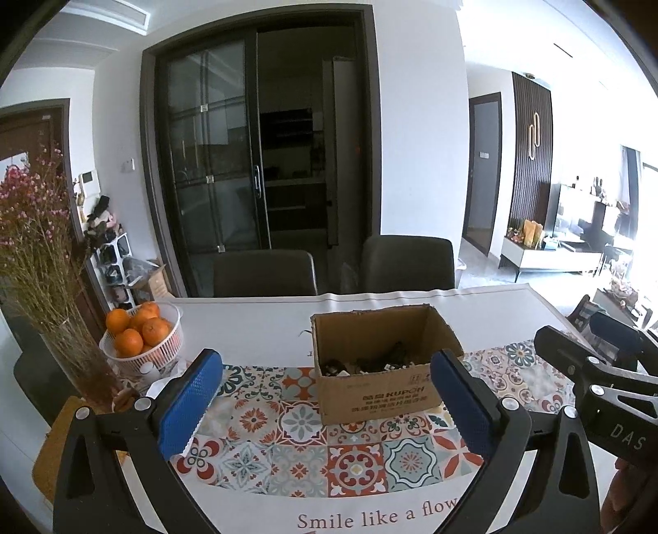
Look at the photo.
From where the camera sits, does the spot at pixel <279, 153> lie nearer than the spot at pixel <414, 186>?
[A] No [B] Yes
A
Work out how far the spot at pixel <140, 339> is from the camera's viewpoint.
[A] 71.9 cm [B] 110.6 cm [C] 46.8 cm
C
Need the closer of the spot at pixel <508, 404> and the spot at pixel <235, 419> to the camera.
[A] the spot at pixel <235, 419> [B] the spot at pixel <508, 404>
B
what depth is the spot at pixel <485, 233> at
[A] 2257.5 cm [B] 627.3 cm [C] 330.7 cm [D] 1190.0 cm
C
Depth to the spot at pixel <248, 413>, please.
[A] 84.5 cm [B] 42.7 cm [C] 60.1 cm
B
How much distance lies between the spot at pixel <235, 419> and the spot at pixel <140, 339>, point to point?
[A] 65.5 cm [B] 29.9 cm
B
